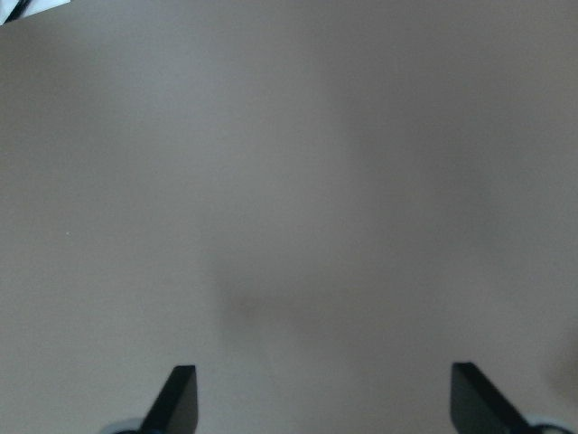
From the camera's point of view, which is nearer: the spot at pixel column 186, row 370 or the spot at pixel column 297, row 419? the spot at pixel column 186, row 370
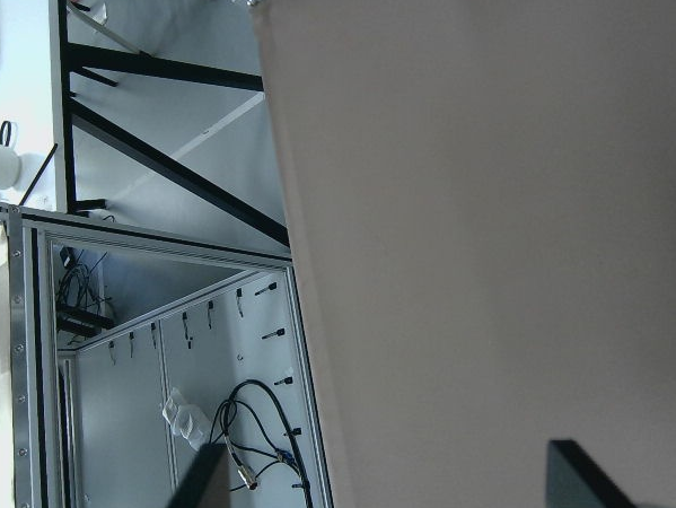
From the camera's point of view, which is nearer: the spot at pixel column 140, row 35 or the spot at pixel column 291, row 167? the spot at pixel column 291, row 167
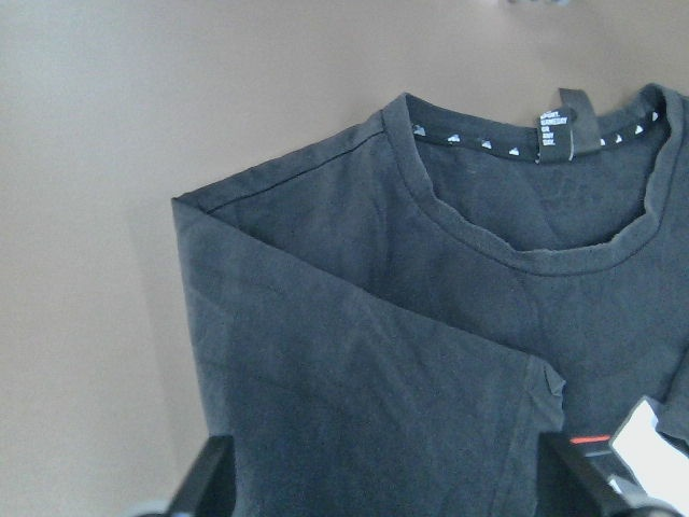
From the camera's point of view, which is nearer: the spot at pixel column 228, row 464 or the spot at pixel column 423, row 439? the spot at pixel column 228, row 464
